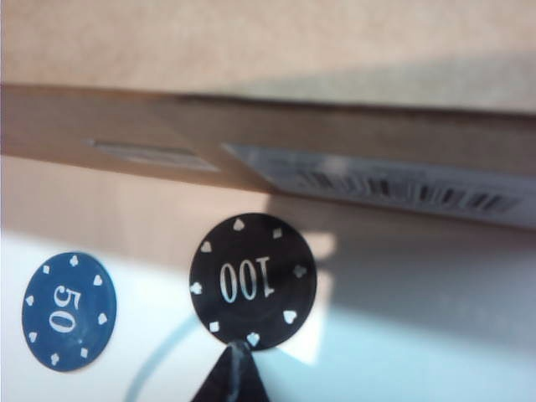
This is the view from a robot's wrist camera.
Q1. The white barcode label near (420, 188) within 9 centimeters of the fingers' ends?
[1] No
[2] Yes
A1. 2

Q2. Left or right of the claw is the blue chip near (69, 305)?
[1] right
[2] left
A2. 2

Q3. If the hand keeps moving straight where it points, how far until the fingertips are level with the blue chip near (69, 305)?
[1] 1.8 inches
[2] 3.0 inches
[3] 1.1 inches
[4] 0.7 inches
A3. 3

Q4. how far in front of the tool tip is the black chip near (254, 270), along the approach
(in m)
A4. 0.021 meters

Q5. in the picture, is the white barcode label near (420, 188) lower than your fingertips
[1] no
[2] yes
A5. 1

